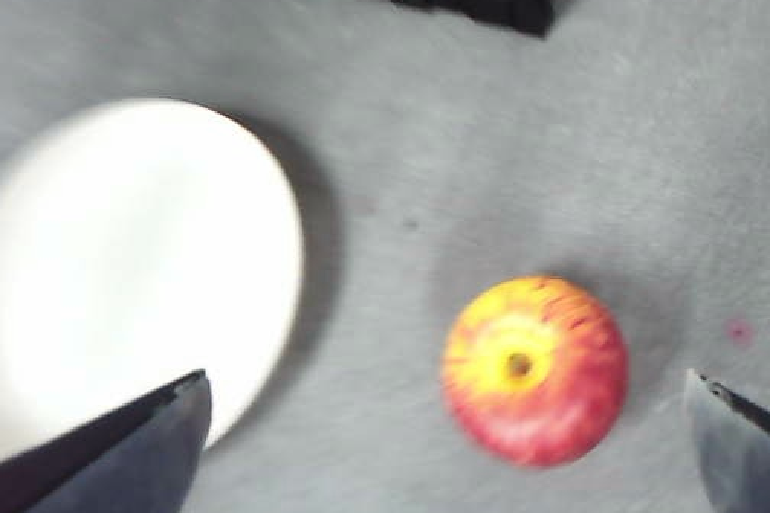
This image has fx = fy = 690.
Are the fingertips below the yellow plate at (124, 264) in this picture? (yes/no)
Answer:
yes
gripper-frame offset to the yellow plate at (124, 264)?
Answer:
0.184m to the left; 0.068m down; 0.233m forward
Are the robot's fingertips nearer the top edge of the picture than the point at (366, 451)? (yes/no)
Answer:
yes
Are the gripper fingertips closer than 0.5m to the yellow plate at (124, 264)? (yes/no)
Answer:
yes
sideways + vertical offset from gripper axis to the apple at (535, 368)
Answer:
0.026m to the right; 0.058m down
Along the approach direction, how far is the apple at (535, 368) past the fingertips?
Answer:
0.105m
